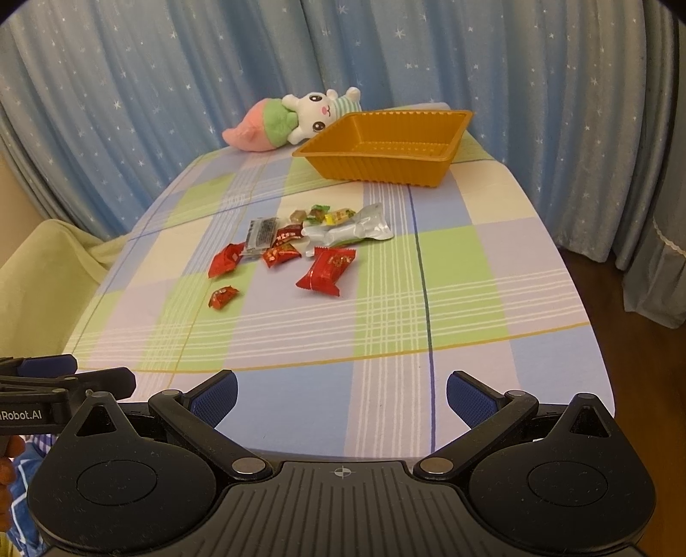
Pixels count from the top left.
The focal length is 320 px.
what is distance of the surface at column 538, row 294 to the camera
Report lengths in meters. From the viewpoint of this photo, the surface at column 538, row 294 is 0.289 m away.
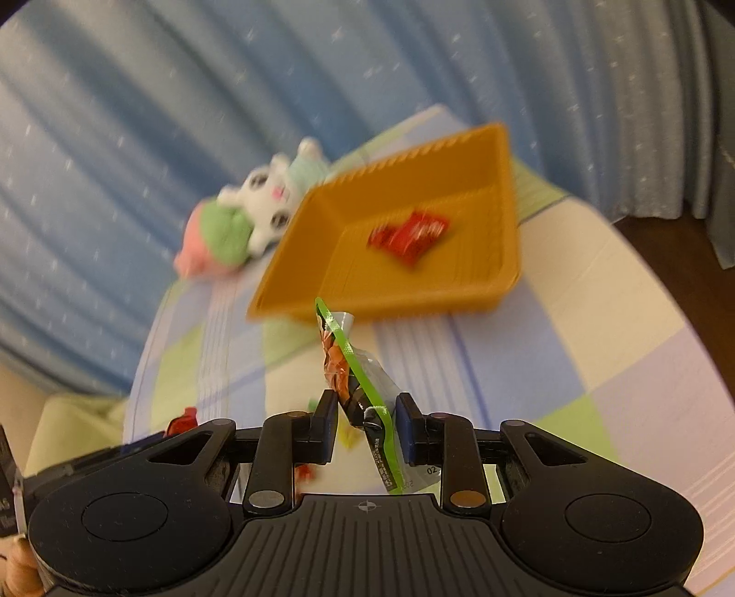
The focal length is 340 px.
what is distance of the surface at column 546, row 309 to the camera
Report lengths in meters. From the viewpoint of this photo, the surface at column 546, row 309 is 0.248 m away.
